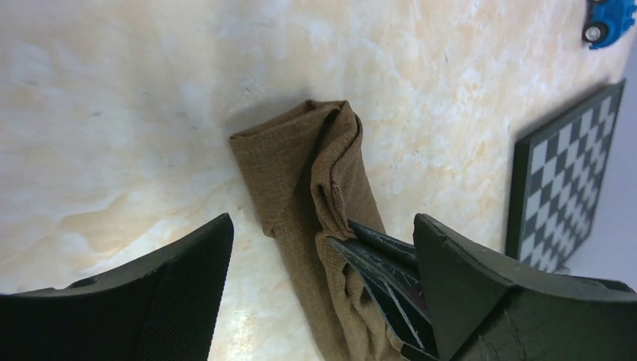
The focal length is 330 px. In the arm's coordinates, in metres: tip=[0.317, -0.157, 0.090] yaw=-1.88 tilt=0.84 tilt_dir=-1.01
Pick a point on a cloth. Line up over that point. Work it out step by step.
Cloth: pixel (297, 153)
Going straight down, the gripper lands at: (267, 192)
Error right in the image ≈ 0.018 m
Error up in the image ≈ 0.023 m
Image right, in the arm's axes = (cos(yaw), sin(yaw)) = (cos(-1.88), sin(-1.88)) = (-0.304, -0.953)
Image up, in the arm's axes = (-sin(yaw), cos(yaw)) = (0.953, -0.304)
Move = error right × image right + error up × image up = 0.018 × (-0.304, -0.953) + 0.023 × (0.953, -0.304) = (0.016, -0.024) m
Target = tip + move = (0.317, -0.157) + (0.016, -0.024) = (0.333, -0.181) m
Distance to move = √(0.016² + (-0.024)²) = 0.029 m
Lined up before moving (within 0.02 m)? 0.029 ≥ 0.02, so no
